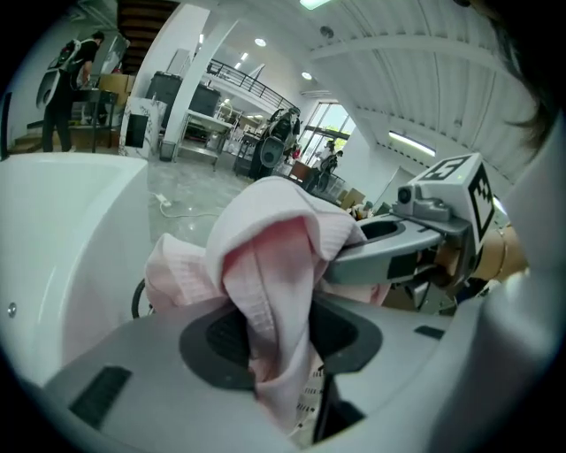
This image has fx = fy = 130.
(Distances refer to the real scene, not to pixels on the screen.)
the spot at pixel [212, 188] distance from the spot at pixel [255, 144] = 1.20 m
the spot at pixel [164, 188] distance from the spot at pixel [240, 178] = 1.39 m
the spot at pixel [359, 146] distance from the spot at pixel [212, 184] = 5.17 m
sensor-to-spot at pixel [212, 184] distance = 1.57 m
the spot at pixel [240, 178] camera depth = 2.27 m
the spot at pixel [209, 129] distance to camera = 1.67 m
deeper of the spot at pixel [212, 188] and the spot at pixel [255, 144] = the spot at pixel [255, 144]
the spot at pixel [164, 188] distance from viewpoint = 1.04 m
